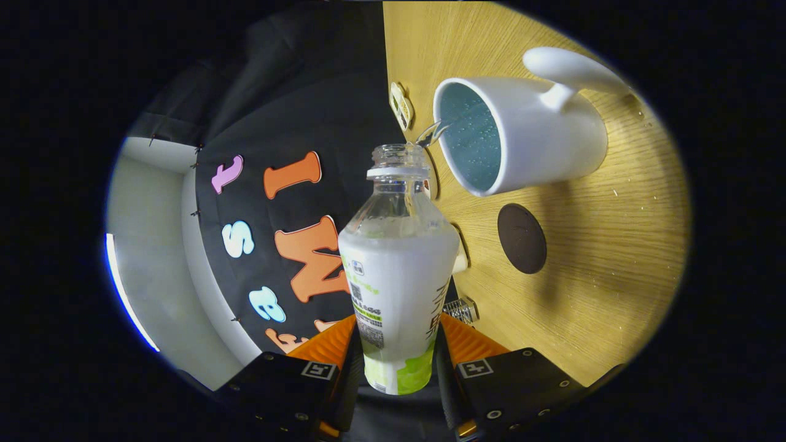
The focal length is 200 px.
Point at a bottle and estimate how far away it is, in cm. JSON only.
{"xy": [400, 237], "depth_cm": 8.1}
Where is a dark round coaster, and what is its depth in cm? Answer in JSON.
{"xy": [522, 240], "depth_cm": 20.8}
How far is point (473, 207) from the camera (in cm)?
32.5
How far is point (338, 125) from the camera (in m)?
0.700
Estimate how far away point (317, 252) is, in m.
0.701
